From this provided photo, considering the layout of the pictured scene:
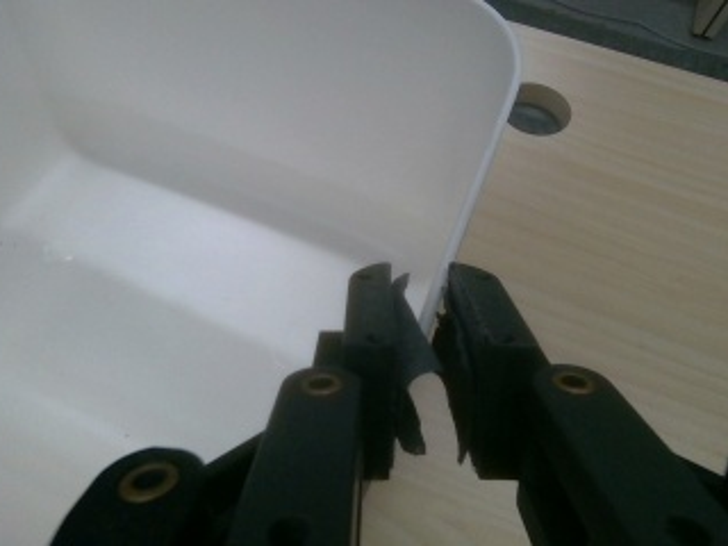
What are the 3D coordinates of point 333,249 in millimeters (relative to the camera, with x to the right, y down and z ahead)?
(-17, -13, 272)

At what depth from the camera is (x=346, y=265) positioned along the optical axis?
27.0 cm

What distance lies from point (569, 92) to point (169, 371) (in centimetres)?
31.4

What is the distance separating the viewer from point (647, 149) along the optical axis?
32.0 centimetres

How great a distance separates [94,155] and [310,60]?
0.530 feet

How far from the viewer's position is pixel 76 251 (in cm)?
27.1

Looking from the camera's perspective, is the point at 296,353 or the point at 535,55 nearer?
the point at 296,353

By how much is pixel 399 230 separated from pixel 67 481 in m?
0.189

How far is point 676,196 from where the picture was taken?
30.2cm

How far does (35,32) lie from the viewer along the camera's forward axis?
25.0 centimetres

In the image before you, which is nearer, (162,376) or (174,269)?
(162,376)

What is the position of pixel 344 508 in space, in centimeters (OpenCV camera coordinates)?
(-0.2, 2.4, 5.0)

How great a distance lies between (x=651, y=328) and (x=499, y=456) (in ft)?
0.745

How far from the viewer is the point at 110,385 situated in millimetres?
238

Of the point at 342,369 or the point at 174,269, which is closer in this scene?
the point at 342,369

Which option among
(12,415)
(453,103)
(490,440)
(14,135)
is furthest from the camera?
(14,135)

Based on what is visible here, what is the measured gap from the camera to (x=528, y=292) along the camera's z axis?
10.66 inches

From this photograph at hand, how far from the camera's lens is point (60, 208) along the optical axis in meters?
0.282

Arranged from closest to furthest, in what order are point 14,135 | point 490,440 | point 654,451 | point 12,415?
point 654,451 < point 490,440 < point 12,415 < point 14,135

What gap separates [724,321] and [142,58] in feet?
1.086

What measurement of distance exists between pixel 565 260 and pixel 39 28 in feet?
0.990

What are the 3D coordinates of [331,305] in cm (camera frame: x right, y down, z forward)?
(-1.7, 1.7, 25.7)

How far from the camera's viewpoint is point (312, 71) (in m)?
0.212
